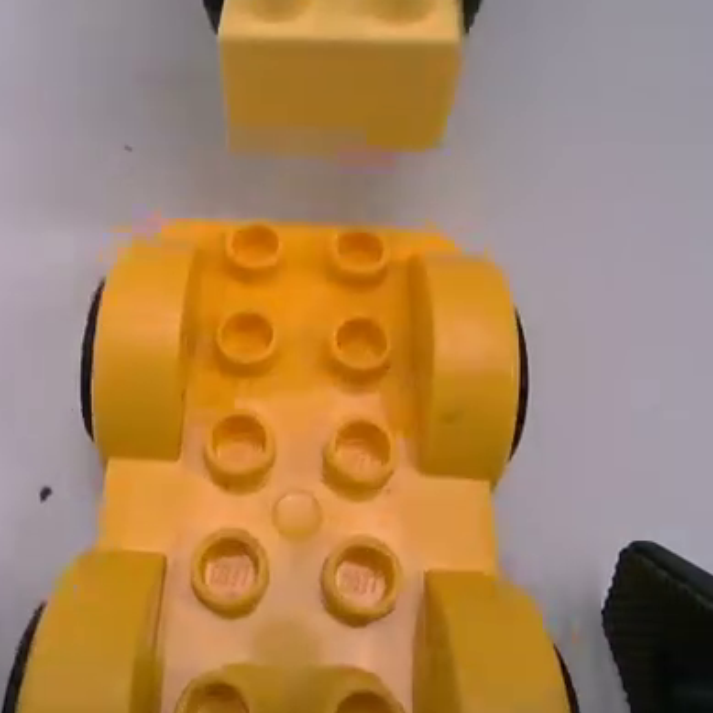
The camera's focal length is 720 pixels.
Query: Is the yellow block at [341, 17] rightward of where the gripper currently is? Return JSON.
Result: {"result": true}
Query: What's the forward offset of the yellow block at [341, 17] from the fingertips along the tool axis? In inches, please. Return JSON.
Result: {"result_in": 1.4}
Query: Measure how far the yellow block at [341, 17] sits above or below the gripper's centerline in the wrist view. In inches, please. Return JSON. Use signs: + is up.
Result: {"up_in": 2.7}
